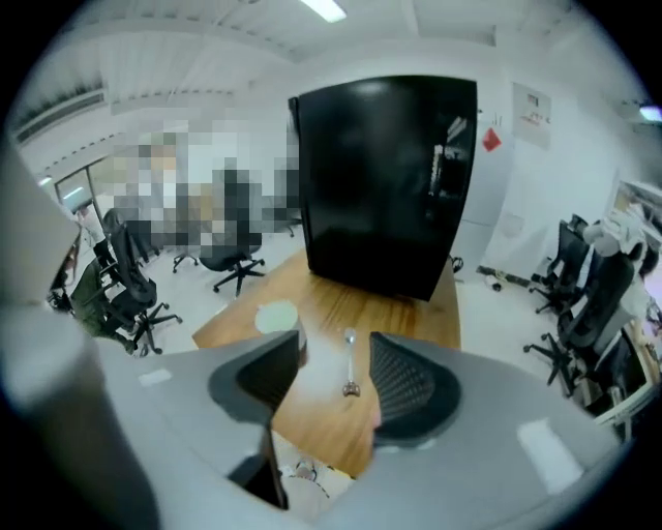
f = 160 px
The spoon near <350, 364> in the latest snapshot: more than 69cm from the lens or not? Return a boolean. False
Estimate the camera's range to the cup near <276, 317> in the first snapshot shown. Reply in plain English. From the lens, the cup near <276, 317> in the first snapshot shown is about 27.6cm away.
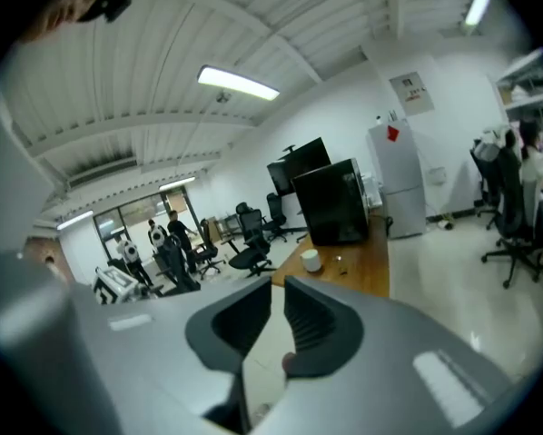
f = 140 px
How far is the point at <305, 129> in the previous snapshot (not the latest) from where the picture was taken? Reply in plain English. The camera is separated from the point at <305, 129> in the previous snapshot (not the latest) by 27.8cm.
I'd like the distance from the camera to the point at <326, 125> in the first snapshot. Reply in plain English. The camera sees the point at <326, 125> in the first snapshot at a depth of 25.7cm.
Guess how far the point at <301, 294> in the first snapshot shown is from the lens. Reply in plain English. The estimated depth of the point at <301, 294> in the first snapshot shown from the camera is 44.9cm.
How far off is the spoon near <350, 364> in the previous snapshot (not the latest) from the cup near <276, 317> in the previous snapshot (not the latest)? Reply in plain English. The vector from the cup near <276, 317> in the previous snapshot (not the latest) to the spoon near <350, 364> in the previous snapshot (not the latest) has a length of 17.5cm.
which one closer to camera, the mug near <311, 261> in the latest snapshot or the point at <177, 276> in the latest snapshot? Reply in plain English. From the camera's viewpoint, the closer of the mug near <311, 261> in the latest snapshot and the point at <177, 276> in the latest snapshot is the mug near <311, 261> in the latest snapshot.
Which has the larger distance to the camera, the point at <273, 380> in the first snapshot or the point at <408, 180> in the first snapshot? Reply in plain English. As for the point at <273, 380> in the first snapshot and the point at <408, 180> in the first snapshot, the farther away is the point at <408, 180> in the first snapshot.
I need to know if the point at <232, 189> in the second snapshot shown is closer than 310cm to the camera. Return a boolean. False
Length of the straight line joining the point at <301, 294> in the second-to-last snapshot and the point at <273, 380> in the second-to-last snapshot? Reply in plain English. The segment joining the point at <301, 294> in the second-to-last snapshot and the point at <273, 380> in the second-to-last snapshot has a length of 39.1cm.
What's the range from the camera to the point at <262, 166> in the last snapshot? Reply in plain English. Judging by eye, the point at <262, 166> in the last snapshot is 315.6cm from the camera.
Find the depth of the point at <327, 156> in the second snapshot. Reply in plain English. Along the camera's viewing axis, the point at <327, 156> in the second snapshot is 184.2cm out.
